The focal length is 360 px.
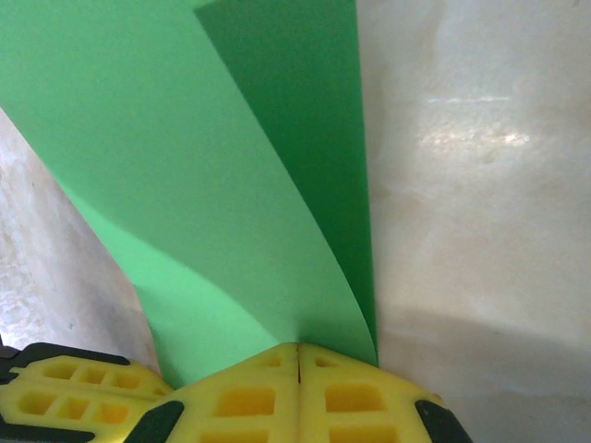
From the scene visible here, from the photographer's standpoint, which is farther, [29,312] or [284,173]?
[29,312]

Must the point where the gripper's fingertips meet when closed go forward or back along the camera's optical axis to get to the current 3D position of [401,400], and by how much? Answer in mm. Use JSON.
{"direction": "back", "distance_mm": 29}

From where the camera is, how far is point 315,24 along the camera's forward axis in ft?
0.206

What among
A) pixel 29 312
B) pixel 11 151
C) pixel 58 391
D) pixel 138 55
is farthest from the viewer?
pixel 29 312

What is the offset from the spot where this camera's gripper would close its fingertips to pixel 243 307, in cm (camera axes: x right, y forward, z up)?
(-1.5, 0.9, 1.2)

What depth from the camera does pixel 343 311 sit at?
0.263 ft

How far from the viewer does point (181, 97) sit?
84mm

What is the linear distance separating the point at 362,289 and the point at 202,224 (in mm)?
47

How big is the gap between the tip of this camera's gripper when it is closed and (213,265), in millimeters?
35

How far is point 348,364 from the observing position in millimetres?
78

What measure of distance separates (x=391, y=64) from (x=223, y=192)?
4.8cm

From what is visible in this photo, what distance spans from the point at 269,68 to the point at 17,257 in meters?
0.268

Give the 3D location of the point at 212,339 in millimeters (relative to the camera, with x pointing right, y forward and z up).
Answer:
(-27, 118, -37)

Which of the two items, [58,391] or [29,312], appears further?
[29,312]

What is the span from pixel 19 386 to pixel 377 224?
0.439 feet

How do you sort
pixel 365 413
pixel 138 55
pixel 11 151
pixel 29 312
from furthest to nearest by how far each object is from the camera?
pixel 29 312 > pixel 11 151 > pixel 138 55 > pixel 365 413

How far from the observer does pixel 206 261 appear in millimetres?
104

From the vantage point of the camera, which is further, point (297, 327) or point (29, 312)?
point (29, 312)

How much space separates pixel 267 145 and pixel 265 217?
0.67 inches

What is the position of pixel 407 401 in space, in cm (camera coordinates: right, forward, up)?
(2.0, 6.4, -3.1)

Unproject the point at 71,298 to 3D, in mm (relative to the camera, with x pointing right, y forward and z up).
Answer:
(-124, 199, -40)

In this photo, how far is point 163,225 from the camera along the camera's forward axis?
0.108 meters

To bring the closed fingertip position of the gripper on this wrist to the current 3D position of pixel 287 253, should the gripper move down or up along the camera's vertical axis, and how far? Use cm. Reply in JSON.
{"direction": "up", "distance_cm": 2.9}

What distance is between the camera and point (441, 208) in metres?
0.063

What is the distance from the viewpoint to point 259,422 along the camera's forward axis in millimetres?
59

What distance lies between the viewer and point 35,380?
0.418 feet
